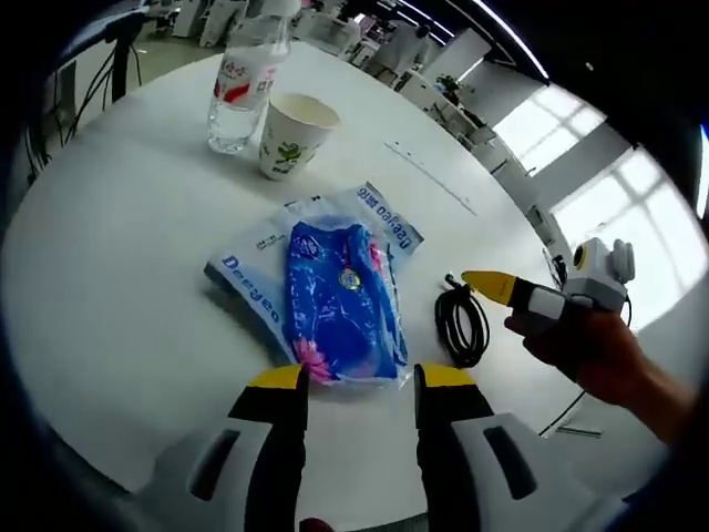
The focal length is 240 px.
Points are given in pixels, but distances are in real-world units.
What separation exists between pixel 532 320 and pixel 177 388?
28.8 cm

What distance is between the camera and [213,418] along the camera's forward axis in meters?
0.107

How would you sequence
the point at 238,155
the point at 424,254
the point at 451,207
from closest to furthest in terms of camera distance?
the point at 238,155, the point at 424,254, the point at 451,207

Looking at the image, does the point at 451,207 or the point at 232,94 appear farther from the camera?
the point at 451,207

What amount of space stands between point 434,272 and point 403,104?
70.7 centimetres

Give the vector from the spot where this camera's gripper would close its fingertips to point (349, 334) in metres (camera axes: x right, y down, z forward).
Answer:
(-0.006, 0.002, 0.046)

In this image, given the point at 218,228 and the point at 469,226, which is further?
the point at 469,226

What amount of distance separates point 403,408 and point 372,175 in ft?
0.998

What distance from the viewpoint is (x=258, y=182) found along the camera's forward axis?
0.693 feet

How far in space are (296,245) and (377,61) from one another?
2.826 meters

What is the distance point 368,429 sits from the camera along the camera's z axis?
163mm

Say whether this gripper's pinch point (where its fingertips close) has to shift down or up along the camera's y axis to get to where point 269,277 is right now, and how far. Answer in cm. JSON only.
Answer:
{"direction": "up", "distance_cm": 4.0}

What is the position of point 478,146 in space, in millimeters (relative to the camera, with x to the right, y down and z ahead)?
(1539, -1536, 2537)

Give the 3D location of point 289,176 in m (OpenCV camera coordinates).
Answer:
(-0.074, -0.090, 0.223)

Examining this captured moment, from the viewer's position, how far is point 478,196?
61.7cm

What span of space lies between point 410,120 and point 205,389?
772 millimetres

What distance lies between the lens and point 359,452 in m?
0.148

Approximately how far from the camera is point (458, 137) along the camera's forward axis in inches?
99.66

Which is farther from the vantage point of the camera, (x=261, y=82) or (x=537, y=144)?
(x=537, y=144)

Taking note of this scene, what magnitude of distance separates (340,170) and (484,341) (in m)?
0.325

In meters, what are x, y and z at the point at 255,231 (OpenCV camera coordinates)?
(-0.087, -0.027, 0.178)

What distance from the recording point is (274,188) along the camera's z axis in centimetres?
21.9

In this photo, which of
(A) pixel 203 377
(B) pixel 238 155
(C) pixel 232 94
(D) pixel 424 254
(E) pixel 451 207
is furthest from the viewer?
(E) pixel 451 207

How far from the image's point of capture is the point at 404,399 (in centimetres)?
19.5

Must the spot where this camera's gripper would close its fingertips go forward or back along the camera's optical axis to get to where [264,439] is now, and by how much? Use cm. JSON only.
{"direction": "back", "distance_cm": 7.1}

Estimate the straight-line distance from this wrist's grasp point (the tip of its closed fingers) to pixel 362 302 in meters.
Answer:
0.064

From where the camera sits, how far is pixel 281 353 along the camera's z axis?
0.156 metres
